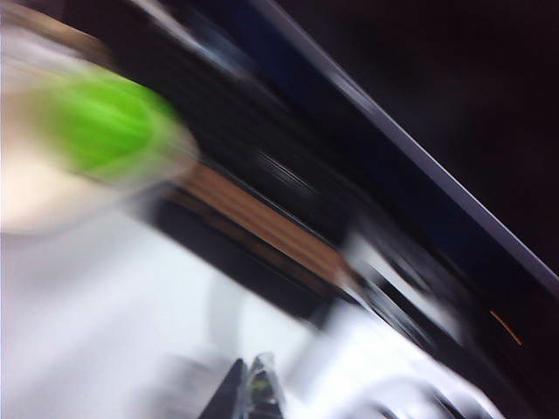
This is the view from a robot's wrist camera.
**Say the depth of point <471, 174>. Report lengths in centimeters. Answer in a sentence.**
Point <471, 174> is at a depth of 38.5 centimeters.

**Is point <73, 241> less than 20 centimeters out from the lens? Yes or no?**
No.

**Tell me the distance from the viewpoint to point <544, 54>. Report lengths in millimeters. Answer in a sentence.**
From the viewpoint of this photo, point <544, 54> is 324 millimeters away.

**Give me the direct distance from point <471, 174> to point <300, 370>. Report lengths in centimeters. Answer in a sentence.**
From point <471, 174> to point <300, 370> it is 24.2 centimeters.

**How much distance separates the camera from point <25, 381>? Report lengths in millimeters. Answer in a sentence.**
Along the camera's viewing axis, point <25, 381> is 223 millimeters out.

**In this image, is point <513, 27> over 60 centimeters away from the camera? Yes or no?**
No.

